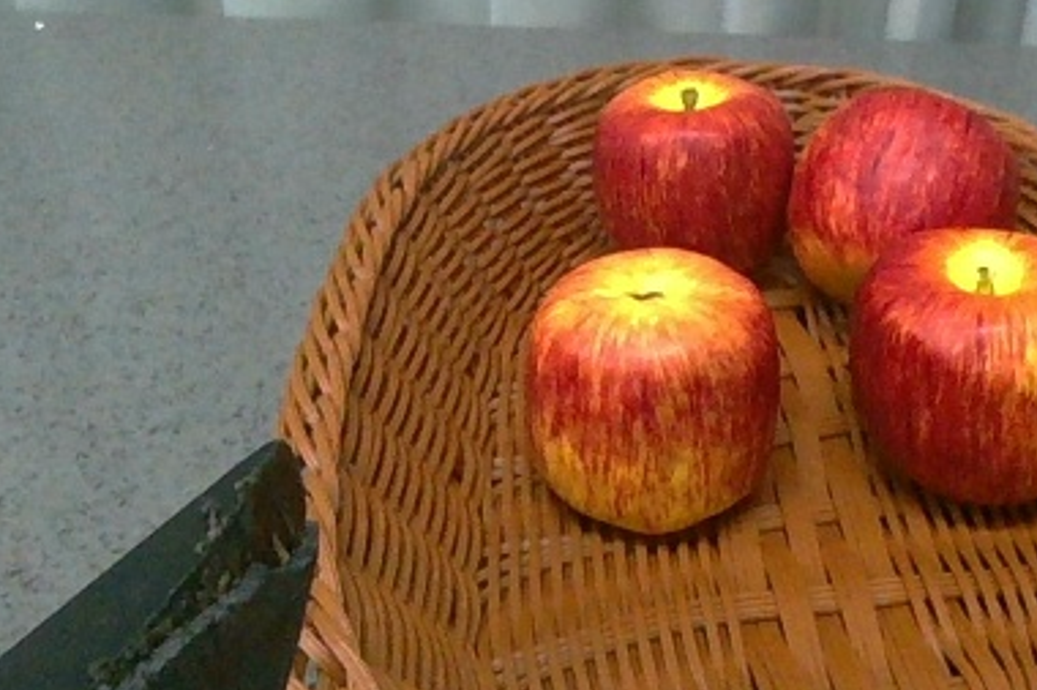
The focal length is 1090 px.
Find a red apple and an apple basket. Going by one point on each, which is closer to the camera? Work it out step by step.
Red apple: pixel (694, 145), depth: about 33.7 cm
Apple basket: pixel (866, 669), depth: about 24.8 cm
Comparison: 24.8 < 33.7
Closer: apple basket
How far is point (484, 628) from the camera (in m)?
0.255
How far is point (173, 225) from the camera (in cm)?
44.0
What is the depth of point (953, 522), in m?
0.287
